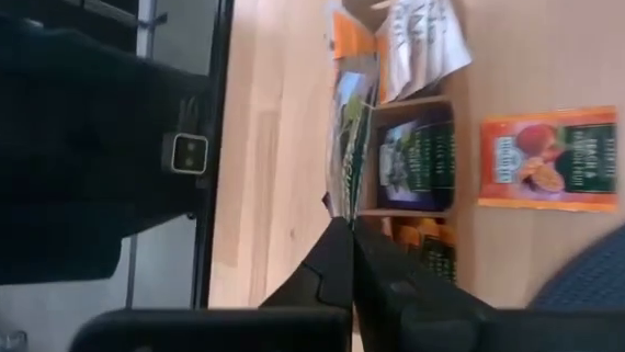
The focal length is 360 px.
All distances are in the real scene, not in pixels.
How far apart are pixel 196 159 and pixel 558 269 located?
35.9 cm

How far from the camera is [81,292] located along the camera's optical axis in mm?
2363

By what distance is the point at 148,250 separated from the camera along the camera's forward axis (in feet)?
6.466

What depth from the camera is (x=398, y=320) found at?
5.5 centimetres

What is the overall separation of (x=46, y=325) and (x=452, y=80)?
11.311ft

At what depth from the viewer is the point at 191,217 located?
456mm

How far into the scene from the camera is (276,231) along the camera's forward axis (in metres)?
0.371

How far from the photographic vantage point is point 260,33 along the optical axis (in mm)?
403

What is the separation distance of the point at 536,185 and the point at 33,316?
3720 millimetres

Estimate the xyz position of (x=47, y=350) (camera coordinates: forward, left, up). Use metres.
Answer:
(2.626, 2.012, -1.325)

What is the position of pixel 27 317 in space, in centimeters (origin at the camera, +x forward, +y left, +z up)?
(289.6, 238.4, -118.6)

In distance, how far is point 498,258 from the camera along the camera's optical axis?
0.252 metres

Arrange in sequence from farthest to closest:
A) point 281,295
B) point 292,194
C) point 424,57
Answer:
point 292,194
point 424,57
point 281,295

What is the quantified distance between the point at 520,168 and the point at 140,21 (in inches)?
95.43

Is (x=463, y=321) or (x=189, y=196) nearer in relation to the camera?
(x=463, y=321)

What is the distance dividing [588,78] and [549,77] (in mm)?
21

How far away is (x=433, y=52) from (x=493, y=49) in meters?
0.076

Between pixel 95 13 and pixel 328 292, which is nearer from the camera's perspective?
pixel 328 292

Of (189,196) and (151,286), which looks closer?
(189,196)

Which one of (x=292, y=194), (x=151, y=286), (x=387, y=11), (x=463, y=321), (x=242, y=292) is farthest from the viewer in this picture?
(x=151, y=286)

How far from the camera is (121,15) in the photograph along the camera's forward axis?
205.9 cm

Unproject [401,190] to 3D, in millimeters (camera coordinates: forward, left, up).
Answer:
(243, -61, -10)

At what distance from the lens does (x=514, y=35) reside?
0.254m
